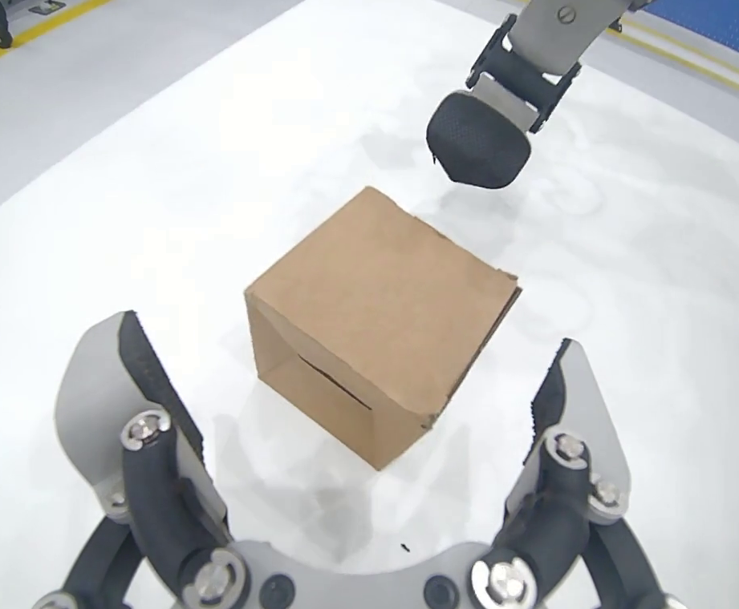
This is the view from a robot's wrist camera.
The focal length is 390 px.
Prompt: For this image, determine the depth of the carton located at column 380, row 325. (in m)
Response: 0.138 m

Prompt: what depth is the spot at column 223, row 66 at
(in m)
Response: 0.352 m

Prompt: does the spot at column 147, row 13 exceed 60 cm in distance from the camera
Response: yes

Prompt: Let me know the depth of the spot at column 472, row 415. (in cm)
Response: 21.3 cm

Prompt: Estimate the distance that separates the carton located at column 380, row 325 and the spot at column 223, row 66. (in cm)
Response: 34.0 cm

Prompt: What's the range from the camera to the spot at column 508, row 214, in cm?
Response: 31.4 cm

